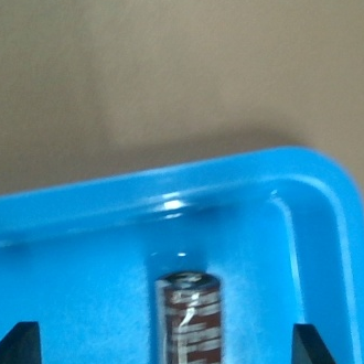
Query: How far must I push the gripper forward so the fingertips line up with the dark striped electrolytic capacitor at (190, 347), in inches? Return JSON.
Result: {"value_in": 0.5}
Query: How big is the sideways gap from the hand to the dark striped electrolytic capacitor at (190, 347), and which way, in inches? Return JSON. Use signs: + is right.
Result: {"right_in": 0.4}
